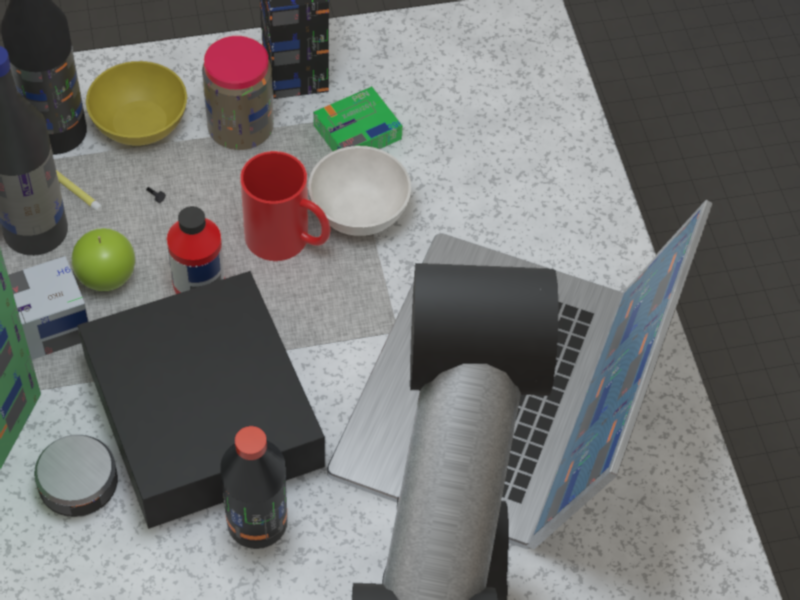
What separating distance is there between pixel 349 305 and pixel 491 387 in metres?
0.70

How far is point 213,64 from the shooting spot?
6.432 ft

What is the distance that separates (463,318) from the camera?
1233 millimetres

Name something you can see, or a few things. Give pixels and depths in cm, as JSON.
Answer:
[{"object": "mug", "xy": [282, 219], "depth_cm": 189.5}, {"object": "box", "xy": [358, 122], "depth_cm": 204.6}]

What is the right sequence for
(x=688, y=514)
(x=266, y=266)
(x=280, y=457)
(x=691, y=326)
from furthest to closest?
(x=691, y=326)
(x=266, y=266)
(x=688, y=514)
(x=280, y=457)

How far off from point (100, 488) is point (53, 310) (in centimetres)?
21.0

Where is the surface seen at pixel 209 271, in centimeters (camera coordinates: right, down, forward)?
(-21.4, -3.2, 187.8)

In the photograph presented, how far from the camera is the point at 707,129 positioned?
2899 mm

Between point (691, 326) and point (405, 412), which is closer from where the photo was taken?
point (405, 412)

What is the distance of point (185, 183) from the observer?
202.0 centimetres

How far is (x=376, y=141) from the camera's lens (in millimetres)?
2042

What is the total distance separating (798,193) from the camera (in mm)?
2827

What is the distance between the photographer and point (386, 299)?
6.349 feet

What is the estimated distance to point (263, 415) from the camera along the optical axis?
176.6 centimetres

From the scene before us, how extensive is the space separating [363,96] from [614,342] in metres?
0.47

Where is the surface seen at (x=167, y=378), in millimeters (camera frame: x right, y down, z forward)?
(-249, 84, 1787)

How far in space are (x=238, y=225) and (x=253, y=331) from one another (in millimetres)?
206

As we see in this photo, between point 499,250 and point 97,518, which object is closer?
point 97,518
